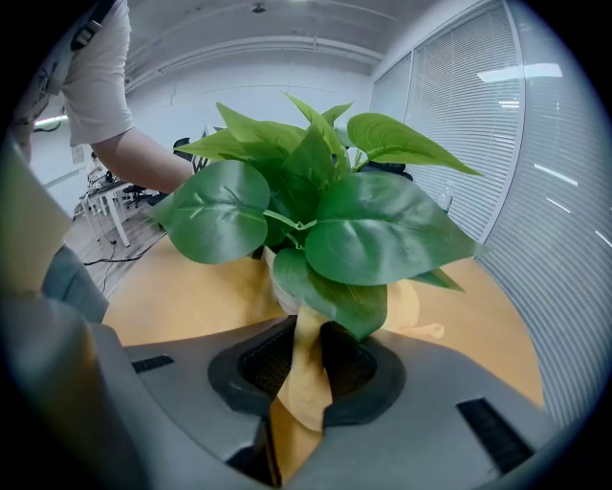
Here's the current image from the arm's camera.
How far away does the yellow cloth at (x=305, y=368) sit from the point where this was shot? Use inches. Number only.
3.6
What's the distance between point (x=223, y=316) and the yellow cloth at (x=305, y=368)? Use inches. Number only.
4.9
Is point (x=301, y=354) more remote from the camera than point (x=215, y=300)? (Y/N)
N
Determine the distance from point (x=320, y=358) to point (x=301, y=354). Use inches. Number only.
0.6
